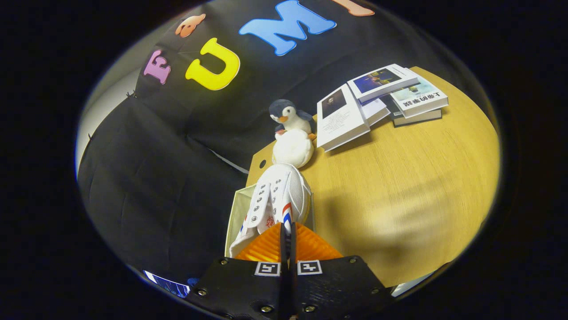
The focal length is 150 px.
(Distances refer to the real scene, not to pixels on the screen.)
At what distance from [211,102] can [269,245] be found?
0.895 meters

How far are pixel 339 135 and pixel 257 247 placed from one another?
0.357 metres

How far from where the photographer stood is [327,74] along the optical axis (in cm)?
52.7

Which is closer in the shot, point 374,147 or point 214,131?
point 374,147

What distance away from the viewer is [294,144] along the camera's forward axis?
47.7 cm

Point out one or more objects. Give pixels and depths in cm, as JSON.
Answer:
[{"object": "white shoe", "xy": [284, 195], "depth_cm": 15.7}, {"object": "storage box", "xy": [236, 213], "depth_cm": 37.9}, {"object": "wooden table", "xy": [399, 191], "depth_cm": 25.6}, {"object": "plush penguin", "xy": [301, 122], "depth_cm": 53.5}]

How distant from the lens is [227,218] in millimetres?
941

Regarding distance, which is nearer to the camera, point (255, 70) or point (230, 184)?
point (255, 70)

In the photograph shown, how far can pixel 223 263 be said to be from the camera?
0.065 metres

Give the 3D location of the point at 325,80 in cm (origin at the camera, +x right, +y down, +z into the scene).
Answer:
(17.6, -45.7, 55.8)

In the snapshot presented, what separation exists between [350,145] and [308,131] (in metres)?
0.194

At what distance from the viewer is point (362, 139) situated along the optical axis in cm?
39.5

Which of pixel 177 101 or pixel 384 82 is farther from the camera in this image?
pixel 177 101

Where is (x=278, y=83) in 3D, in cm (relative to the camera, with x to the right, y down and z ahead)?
(-5.0, -45.5, 60.2)

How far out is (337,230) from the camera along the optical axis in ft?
1.072

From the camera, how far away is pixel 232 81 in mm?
590

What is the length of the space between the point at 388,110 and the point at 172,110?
119.6cm

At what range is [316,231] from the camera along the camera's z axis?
1.198ft
